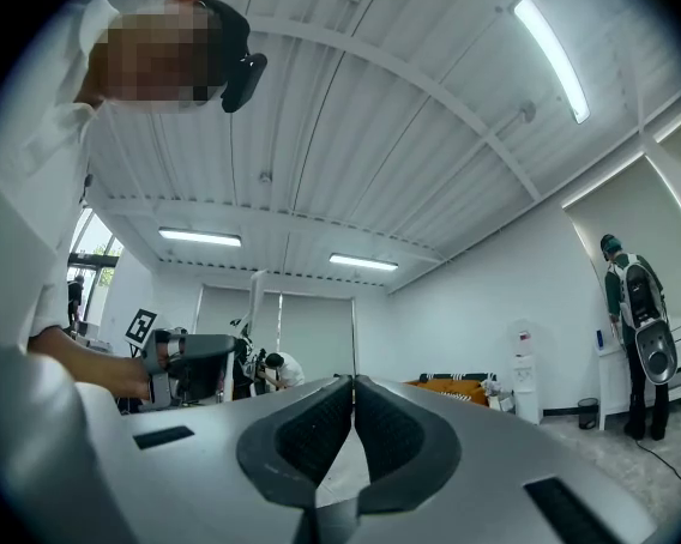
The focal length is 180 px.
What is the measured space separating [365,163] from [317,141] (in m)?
0.531

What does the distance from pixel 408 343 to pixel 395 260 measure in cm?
204.0

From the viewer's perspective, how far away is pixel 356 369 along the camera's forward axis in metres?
4.074

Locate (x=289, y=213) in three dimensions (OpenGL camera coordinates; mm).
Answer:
(-699, 800, -2421)

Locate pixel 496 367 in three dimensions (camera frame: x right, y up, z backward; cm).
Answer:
(237.5, -142.2, -197.1)

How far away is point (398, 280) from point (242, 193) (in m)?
3.917

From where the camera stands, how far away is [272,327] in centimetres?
391.6

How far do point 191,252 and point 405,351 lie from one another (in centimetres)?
522.6

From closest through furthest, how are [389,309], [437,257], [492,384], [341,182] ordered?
1. [492,384]
2. [341,182]
3. [437,257]
4. [389,309]

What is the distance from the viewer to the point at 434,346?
10.657ft

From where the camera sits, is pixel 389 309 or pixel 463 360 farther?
pixel 389 309

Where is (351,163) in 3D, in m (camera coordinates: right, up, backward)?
(0.106, 1.133, -1.755)

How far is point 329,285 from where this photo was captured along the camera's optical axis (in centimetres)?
461.7

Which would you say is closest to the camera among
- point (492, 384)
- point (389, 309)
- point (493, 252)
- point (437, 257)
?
point (492, 384)

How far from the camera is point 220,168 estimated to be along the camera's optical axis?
66.14 inches

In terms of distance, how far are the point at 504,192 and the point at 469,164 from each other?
83.4cm

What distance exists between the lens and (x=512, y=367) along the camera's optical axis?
1581 millimetres

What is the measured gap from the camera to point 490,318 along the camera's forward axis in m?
2.284

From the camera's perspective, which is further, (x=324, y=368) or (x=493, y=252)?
(x=324, y=368)

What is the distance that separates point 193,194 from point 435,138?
284.6 cm

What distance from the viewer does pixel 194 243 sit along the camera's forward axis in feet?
9.380

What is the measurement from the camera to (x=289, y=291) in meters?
4.217

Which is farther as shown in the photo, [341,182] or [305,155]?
[341,182]
